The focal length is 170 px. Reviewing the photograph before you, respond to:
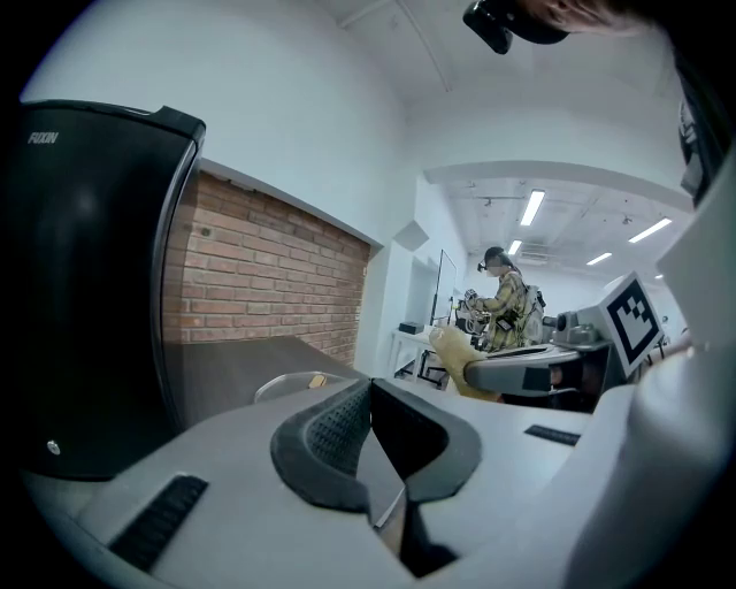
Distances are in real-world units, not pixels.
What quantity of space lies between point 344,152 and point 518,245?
4862mm

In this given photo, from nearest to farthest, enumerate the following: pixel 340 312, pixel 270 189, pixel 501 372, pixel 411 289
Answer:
pixel 501 372 → pixel 270 189 → pixel 340 312 → pixel 411 289

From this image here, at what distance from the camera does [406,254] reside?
149.6cm

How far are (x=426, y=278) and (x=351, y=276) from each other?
1264 mm

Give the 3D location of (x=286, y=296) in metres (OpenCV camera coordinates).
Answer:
(-0.427, 0.021, 0.858)

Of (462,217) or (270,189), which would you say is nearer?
(270,189)

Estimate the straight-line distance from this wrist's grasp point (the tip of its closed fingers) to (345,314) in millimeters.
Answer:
1154

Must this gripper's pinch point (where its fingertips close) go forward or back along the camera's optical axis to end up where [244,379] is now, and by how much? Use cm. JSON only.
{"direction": "forward", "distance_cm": 30.8}

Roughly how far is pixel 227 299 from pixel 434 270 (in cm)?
233.3

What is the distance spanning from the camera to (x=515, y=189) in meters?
2.08

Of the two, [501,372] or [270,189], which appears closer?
[501,372]

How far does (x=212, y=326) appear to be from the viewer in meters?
0.57

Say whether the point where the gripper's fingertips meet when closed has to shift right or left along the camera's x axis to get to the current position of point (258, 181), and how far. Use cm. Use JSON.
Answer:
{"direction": "left", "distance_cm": 43.6}

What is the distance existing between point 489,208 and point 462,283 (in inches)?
94.44

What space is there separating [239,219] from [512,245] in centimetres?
539.2

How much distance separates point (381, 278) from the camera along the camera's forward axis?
1303 millimetres

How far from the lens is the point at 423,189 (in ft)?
4.23

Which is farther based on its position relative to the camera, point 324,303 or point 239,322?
point 324,303

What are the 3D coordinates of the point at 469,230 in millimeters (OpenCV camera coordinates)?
(2572, -1569, 3900)

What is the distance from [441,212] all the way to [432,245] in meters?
0.74

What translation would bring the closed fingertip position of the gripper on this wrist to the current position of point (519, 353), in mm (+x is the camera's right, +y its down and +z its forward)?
(165, 17, 46)

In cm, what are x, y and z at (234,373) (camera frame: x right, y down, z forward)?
(-41.5, 25.1, 42.7)

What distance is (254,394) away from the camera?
14.56 inches

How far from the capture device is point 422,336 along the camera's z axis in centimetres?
136.4

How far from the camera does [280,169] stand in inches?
22.97

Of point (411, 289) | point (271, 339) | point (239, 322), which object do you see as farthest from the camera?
point (411, 289)

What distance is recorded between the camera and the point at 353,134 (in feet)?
2.81
